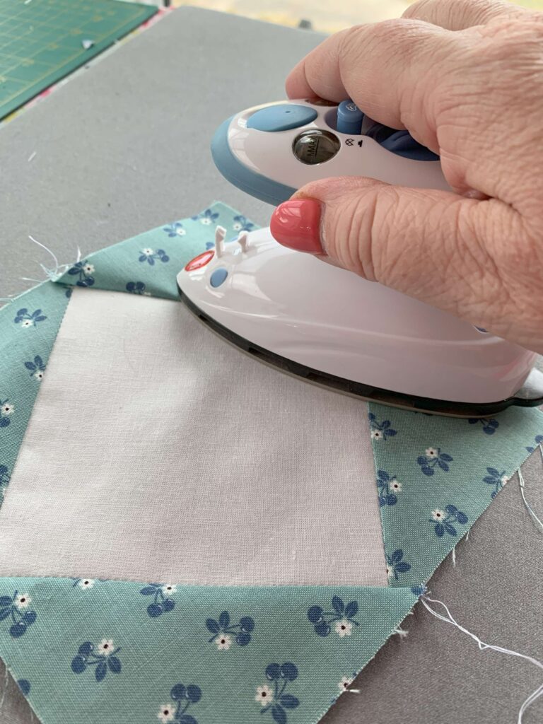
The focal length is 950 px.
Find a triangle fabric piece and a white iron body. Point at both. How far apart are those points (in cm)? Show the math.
Triangle fabric piece: pixel (155, 254), depth ~ 31.2 cm
White iron body: pixel (296, 174), depth ~ 25.2 cm
Gap across the image ~ 4.7 cm
Depth gap = 31.2 - 25.2 = 6.0 cm
Straight-line distance = sqrt(gap across the image**2 + depth gap**2) = sqrt(4.7**2 + 6.0**2) = 7.6 cm
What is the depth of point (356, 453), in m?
0.268
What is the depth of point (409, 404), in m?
0.277
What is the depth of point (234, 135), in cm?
25.8
